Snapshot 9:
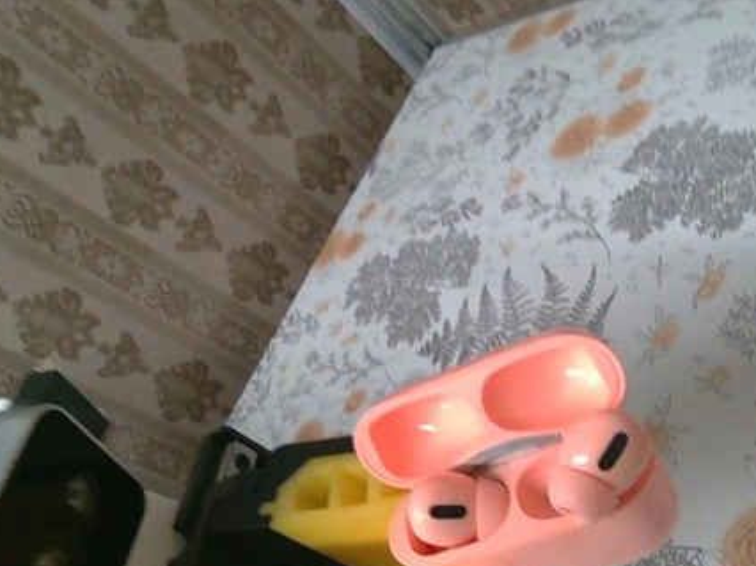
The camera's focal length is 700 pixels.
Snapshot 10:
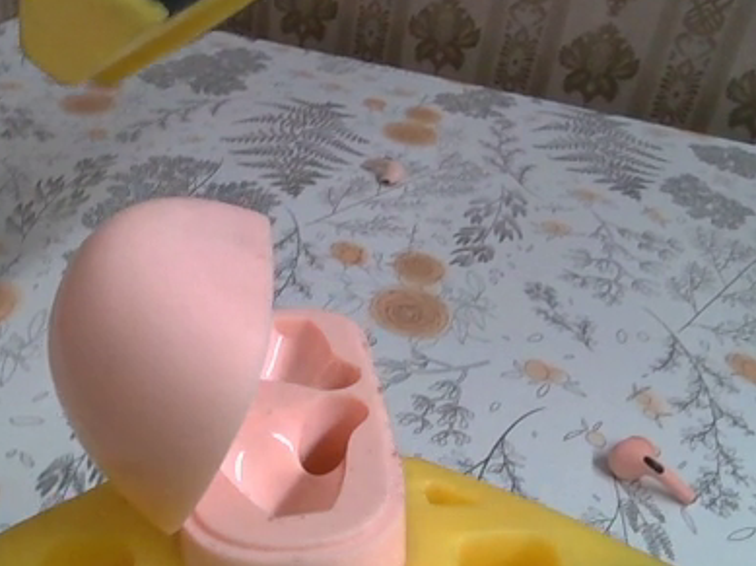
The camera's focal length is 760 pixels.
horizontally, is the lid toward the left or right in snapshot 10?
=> left
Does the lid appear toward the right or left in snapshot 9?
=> right
